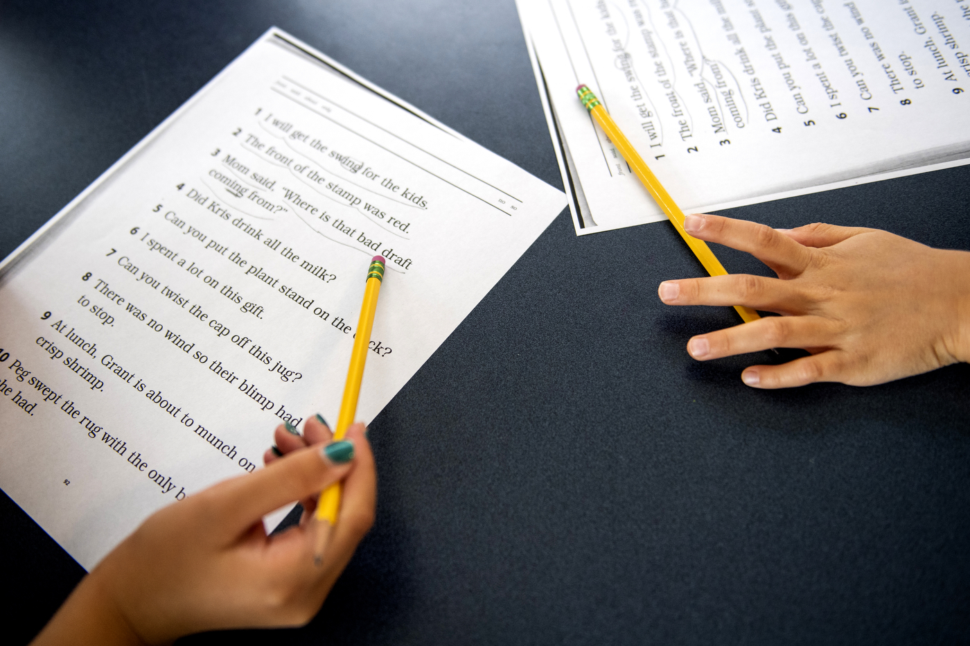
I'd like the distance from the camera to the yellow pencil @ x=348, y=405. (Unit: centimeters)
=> From the lens, the yellow pencil @ x=348, y=405 is about 32 cm away.
